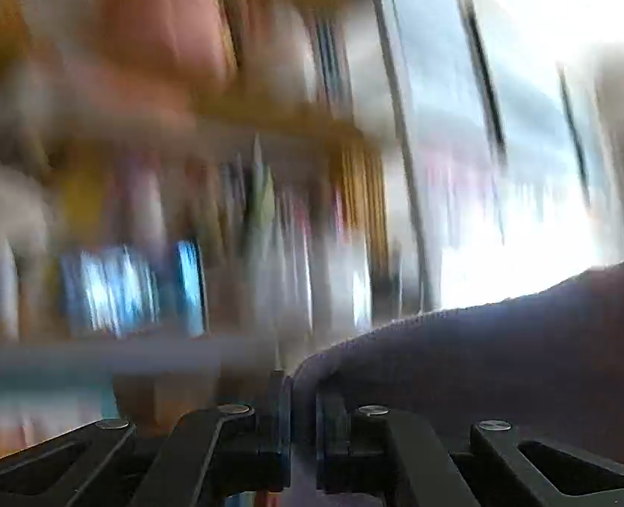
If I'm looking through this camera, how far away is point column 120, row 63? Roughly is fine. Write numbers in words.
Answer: fifty-five centimetres
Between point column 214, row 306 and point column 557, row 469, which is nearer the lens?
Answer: point column 557, row 469
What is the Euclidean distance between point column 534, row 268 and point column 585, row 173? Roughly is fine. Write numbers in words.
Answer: one hundred five centimetres
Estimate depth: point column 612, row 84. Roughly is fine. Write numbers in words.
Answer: three hundred twenty-five centimetres
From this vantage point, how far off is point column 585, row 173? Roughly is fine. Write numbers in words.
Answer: two hundred sixty-six centimetres
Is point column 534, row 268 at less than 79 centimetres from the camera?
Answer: no
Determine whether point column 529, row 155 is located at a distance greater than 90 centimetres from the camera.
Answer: yes
